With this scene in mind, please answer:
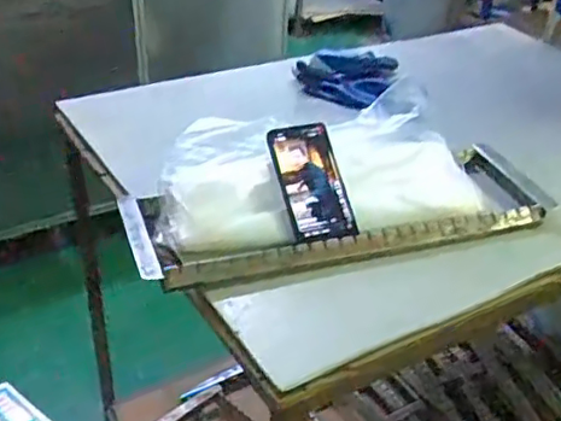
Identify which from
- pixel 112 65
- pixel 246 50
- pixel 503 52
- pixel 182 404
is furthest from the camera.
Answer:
pixel 246 50

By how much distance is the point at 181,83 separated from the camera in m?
1.387

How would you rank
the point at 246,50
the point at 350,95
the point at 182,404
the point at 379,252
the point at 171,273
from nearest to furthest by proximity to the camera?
1. the point at 171,273
2. the point at 379,252
3. the point at 350,95
4. the point at 182,404
5. the point at 246,50

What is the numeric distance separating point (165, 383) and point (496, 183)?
910 millimetres

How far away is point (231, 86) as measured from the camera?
134.1cm

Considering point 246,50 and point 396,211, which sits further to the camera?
point 246,50

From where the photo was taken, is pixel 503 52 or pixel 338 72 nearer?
pixel 338 72

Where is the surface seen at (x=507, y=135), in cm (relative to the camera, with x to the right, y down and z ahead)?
(57.6, -18.9, 177.3)

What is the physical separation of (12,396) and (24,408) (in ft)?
0.084

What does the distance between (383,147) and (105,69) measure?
1248 mm

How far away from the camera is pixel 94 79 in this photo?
2002 millimetres

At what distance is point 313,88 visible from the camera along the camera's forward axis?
4.176ft

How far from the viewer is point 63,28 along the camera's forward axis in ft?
6.332

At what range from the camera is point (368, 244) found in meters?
0.832

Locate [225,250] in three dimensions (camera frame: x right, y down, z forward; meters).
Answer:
(-0.066, 0.047, 0.821)

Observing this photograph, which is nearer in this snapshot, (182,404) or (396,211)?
(396,211)

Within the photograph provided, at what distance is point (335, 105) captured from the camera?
1.251 m

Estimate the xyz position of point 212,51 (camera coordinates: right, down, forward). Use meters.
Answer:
(-0.238, -0.559, 2.463)

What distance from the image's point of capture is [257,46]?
243.9 cm

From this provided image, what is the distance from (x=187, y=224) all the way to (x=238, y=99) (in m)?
0.563

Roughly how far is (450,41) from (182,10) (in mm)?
967

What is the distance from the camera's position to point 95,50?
196.8cm

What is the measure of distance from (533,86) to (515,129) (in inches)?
4.41
